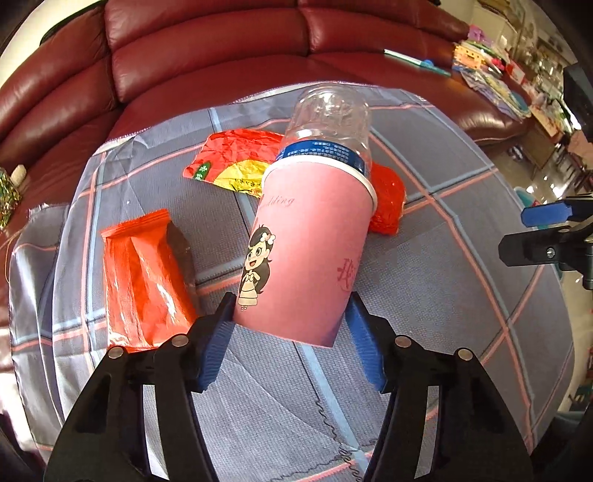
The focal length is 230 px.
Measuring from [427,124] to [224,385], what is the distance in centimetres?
38.0

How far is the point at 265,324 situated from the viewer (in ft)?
0.295

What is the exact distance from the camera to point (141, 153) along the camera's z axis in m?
0.221

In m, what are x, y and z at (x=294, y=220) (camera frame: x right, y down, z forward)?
(0.002, -0.009, 0.100)

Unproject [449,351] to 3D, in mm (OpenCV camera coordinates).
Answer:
(115, 79, 120)

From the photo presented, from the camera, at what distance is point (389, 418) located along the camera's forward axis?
4.4cm

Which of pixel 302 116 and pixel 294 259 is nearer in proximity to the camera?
pixel 294 259

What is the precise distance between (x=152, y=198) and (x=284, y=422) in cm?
21.2

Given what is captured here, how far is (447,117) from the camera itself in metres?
0.278

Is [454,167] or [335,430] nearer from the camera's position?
[335,430]

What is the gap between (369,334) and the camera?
8.2 centimetres

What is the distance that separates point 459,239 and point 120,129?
61.6 centimetres

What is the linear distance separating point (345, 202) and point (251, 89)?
1.503ft

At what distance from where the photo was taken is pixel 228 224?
170mm

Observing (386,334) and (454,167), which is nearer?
(386,334)

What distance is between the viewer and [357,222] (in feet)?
0.349

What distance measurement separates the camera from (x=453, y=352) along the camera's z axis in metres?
0.119
